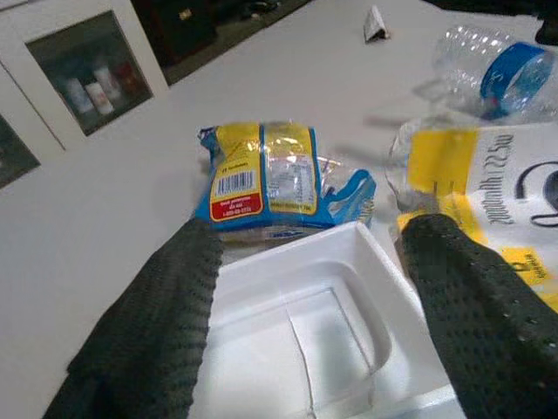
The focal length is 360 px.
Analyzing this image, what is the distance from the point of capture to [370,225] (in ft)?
0.808

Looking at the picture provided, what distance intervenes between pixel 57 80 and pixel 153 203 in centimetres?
75.6

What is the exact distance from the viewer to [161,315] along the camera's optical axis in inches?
2.48

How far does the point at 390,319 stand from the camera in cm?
17.4

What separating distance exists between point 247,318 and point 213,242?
12.5 centimetres

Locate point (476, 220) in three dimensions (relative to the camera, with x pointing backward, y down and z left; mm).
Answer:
(-199, 6, -109)

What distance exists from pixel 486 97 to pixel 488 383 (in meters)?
0.308

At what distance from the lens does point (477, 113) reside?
0.320 meters

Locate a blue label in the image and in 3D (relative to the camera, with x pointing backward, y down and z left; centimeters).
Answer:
[497,70], at (-29.2, -11.5, -17.8)

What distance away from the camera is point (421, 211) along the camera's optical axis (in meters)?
0.224

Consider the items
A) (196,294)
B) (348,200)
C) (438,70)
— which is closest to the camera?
(196,294)

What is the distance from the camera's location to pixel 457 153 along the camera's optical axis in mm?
204

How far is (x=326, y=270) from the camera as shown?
0.686 feet

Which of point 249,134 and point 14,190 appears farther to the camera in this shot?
point 14,190

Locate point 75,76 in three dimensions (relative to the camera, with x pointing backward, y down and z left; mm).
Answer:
(-901, -341, 534)

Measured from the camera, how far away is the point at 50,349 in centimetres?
22.7

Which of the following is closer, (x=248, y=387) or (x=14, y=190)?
(x=248, y=387)

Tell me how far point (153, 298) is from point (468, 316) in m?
0.061
